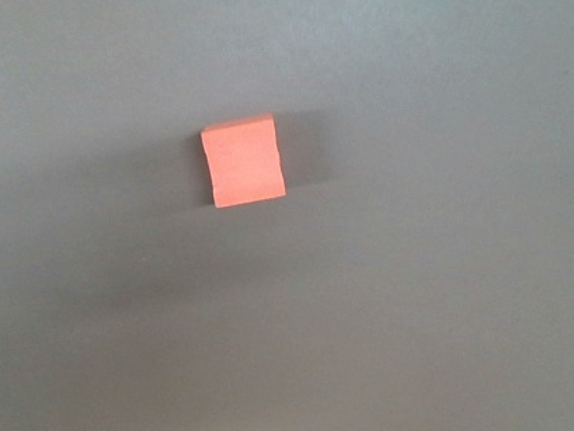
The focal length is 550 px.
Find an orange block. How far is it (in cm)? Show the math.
Position in the image: (239, 148)
Edges: (236, 122), (252, 201)
Span in the image = sqrt((252 - 236)^2 + (201 - 122)^2) = 81 px
Actual span ≈ 6.6 cm
Distance from the camera = focal length * actual span / span in the image = 550 * 6.6 / 81 = 44.8 cm
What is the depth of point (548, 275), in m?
0.531
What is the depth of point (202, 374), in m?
0.576
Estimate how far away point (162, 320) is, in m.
0.557
